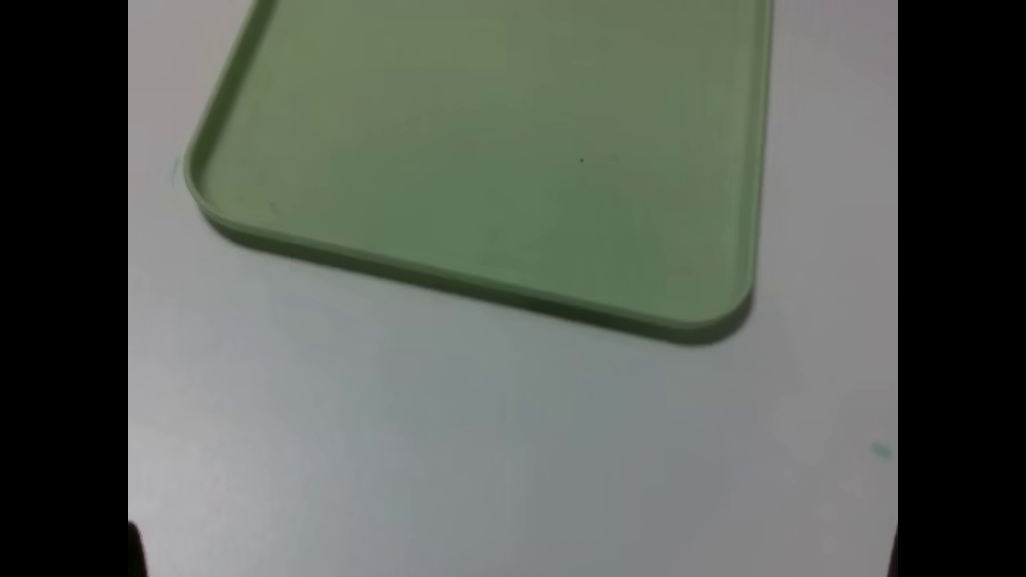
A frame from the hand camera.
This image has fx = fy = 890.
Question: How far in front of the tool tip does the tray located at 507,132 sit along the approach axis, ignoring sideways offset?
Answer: 0.365 meters

